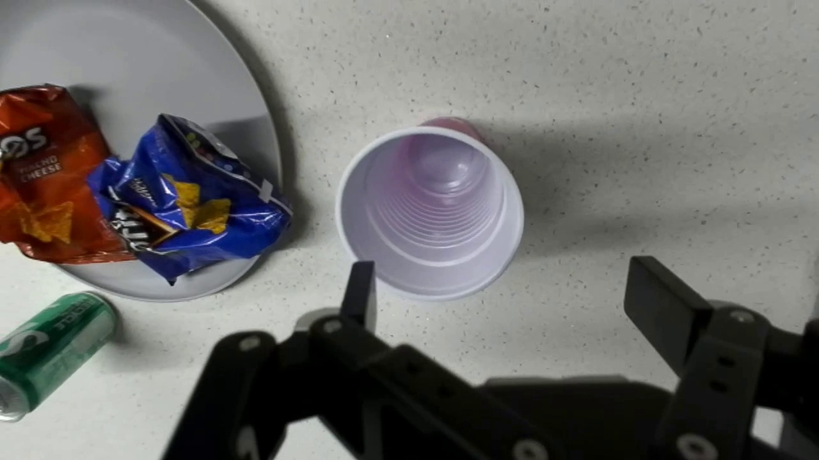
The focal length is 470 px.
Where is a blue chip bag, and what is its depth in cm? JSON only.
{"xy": [194, 211], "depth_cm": 31.3}
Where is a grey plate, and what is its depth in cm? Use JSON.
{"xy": [143, 58], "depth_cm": 33.3}
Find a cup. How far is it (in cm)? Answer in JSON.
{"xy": [427, 200], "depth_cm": 33.5}
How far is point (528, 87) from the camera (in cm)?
31.1
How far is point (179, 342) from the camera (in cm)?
44.3
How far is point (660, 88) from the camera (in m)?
0.301
